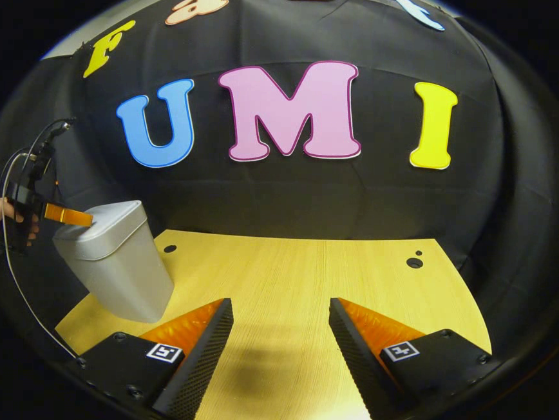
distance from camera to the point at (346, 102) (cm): 45
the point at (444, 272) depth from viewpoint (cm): 46
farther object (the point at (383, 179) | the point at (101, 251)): point at (383, 179)
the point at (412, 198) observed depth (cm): 56
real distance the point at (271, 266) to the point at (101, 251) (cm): 45
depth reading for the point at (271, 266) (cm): 58
